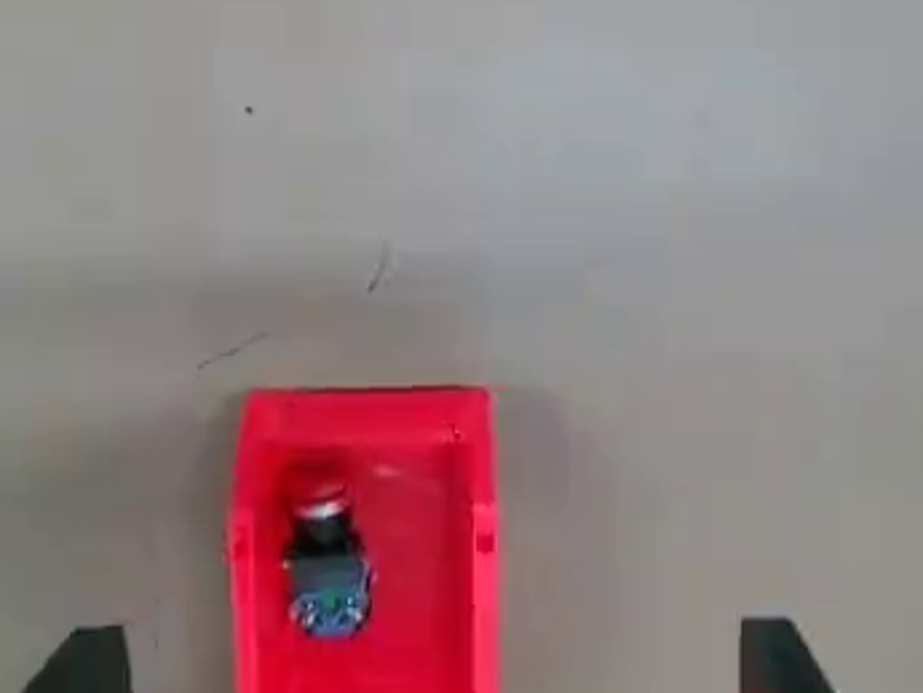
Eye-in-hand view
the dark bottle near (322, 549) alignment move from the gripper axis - Left 7.5 centimetres, then down 11.3 centimetres
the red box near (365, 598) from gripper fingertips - 35.1 centimetres
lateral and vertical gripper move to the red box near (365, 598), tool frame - Left 5.7 centimetres, then down 13.9 centimetres
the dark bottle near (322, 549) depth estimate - 47.8 centimetres
